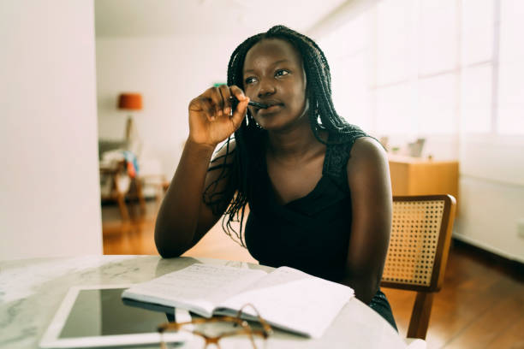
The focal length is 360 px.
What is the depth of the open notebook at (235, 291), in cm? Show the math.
Edge pixels: (132, 285), (331, 323)
Real span ≈ 31.2 cm
Span in pixels = √((331 − 132)² + (323 − 285)²) = 203 px
Distance from the camera = focal length × real span ÷ span in pixels = 360 × 31.2 ÷ 203 = 55.3 cm
